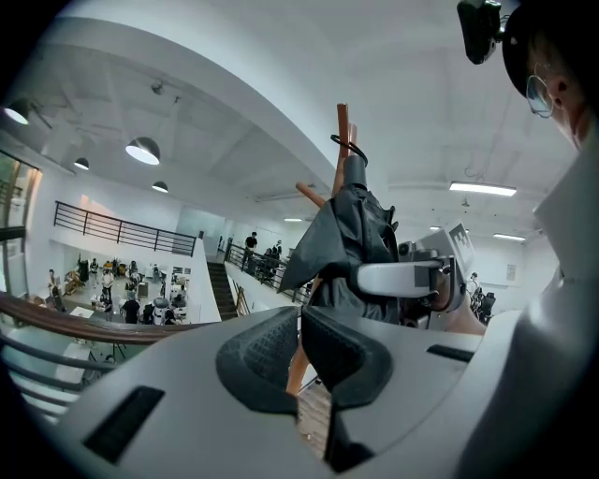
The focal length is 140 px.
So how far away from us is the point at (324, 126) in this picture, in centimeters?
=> About 110.4 cm
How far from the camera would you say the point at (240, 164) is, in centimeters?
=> About 367.7 cm
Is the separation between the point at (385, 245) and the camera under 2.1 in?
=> Nope
